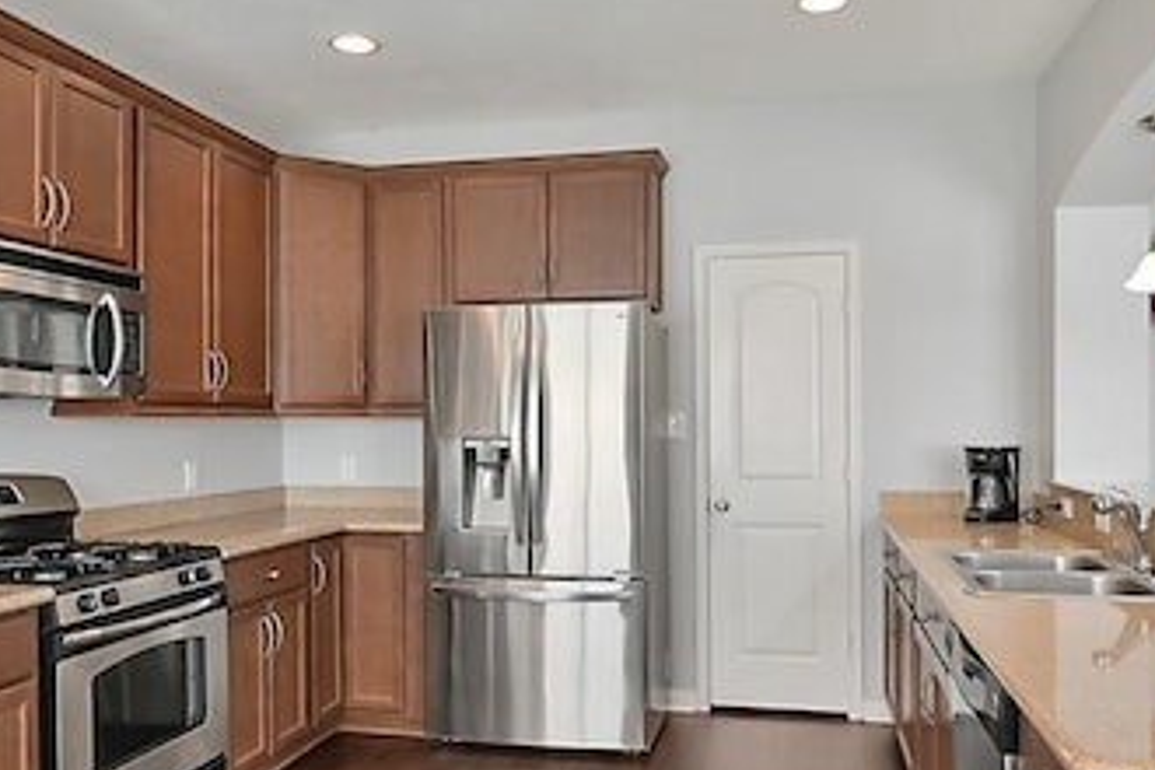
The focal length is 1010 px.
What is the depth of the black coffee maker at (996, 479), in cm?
401.2
